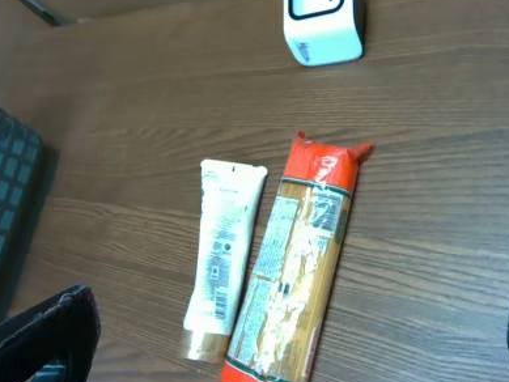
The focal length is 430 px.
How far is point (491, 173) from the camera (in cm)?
39.6
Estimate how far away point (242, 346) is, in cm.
38.8
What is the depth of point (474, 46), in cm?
46.3
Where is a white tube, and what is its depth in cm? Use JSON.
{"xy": [233, 181], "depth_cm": 46.8}
